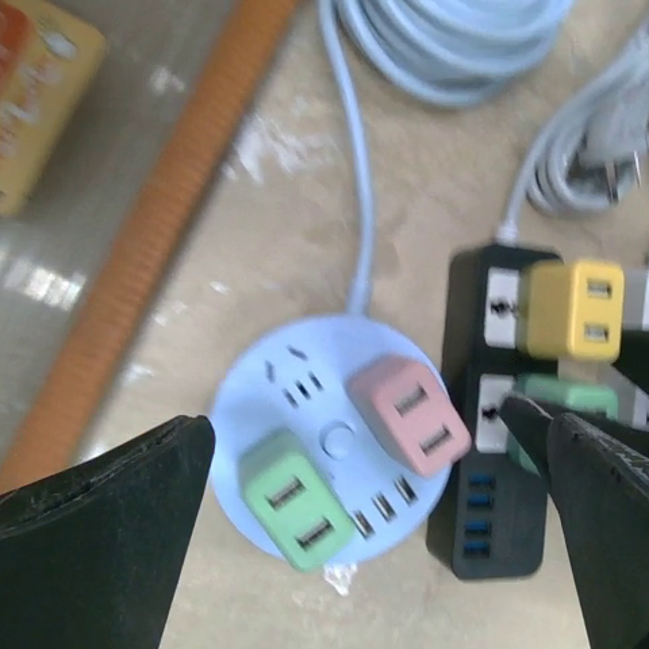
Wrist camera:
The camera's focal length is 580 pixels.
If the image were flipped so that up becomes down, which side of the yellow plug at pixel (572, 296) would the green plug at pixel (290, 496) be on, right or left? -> left
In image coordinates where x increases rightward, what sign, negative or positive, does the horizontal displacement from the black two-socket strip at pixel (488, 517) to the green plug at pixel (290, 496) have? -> negative
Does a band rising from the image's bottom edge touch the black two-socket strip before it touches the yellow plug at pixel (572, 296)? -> yes
